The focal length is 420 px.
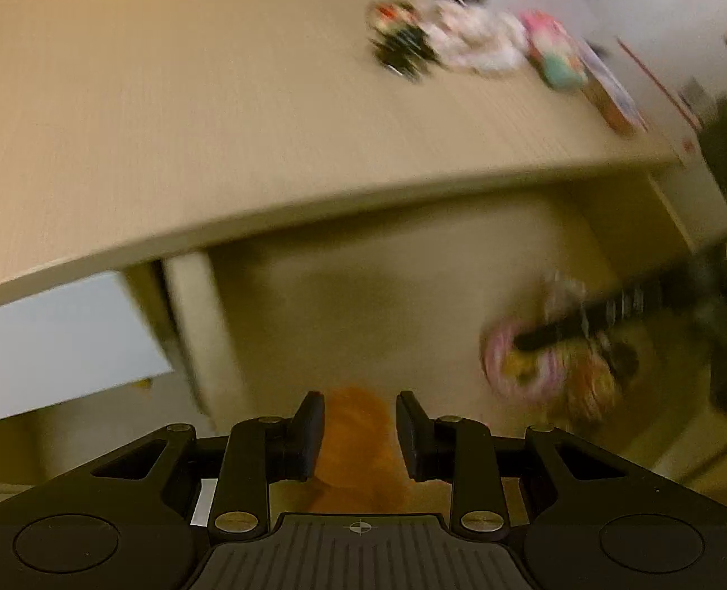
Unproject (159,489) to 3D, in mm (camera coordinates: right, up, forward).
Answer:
(-37, -36, 62)

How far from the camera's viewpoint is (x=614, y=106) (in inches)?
10.26

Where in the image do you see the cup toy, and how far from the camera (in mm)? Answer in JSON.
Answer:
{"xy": [516, 362], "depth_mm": 270}

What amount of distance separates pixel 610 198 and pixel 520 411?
246 mm

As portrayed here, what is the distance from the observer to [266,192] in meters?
0.165

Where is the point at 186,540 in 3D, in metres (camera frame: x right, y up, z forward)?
(-0.027, -0.038, 0.051)

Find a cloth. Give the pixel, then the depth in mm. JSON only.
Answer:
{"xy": [469, 38], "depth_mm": 225}

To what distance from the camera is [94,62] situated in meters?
0.175

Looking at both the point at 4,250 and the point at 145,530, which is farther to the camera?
the point at 4,250

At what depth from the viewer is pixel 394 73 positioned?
0.715 feet

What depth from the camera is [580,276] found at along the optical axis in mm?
350

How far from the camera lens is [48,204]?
0.136 m

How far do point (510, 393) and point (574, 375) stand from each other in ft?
0.199

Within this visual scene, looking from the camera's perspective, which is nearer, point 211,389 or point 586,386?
point 211,389

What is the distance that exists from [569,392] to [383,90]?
249 mm

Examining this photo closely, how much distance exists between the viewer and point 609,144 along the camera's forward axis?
260mm

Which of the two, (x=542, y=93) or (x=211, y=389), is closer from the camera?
(x=211, y=389)

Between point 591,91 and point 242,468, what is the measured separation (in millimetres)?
358

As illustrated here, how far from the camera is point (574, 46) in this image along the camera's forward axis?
25.4 cm
